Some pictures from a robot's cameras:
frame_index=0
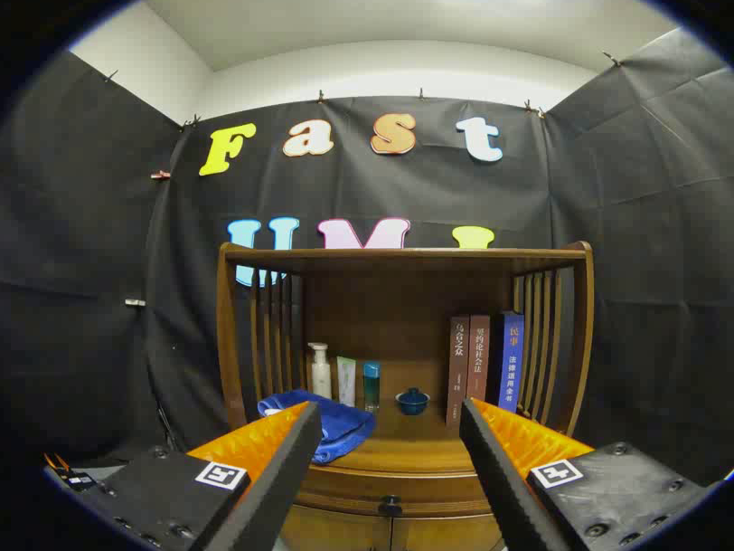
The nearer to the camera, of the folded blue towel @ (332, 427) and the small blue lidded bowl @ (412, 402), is the folded blue towel.
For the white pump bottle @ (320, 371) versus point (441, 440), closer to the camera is point (441, 440).
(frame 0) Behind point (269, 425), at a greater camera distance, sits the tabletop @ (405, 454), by 307 millimeters.
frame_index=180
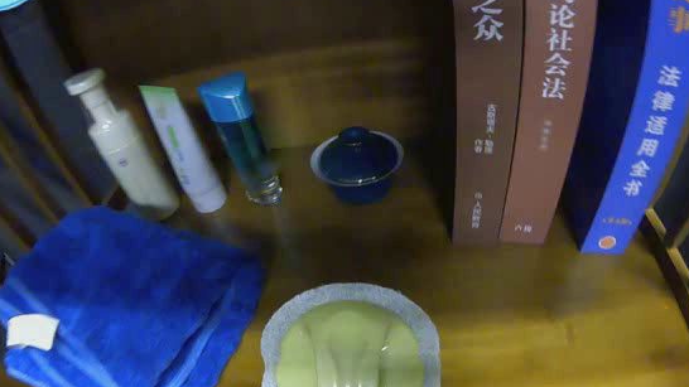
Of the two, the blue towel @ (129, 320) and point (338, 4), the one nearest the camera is the blue towel @ (129, 320).
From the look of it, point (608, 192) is 232 millimeters from the camera.
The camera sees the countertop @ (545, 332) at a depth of 238 millimeters.
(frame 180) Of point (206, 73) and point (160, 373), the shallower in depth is point (160, 373).
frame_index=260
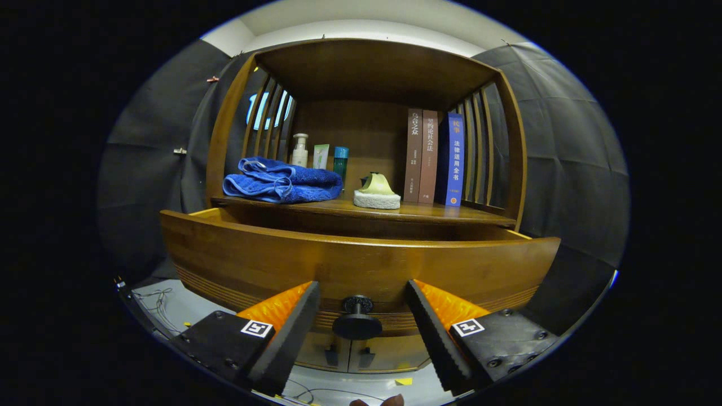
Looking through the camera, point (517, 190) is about 233 millimeters away.
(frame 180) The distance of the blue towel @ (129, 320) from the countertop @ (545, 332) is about 272 millimeters.
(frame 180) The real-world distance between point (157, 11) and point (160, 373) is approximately 350 millimeters.
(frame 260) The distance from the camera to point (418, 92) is 424 millimeters.
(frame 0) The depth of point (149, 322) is 1102 millimeters.
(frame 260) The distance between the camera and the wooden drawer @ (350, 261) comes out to 136 millimeters.
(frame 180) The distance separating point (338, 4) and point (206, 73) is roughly 150 millimeters.
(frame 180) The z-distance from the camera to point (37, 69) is 304 millimeters.
